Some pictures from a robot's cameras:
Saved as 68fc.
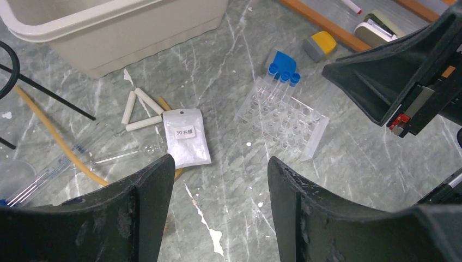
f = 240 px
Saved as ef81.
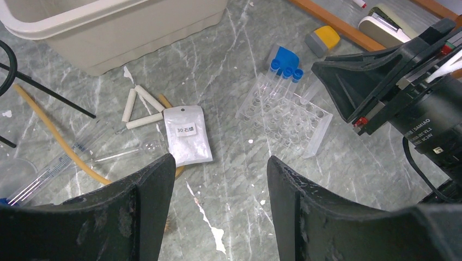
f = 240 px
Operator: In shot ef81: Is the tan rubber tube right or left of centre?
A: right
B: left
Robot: B
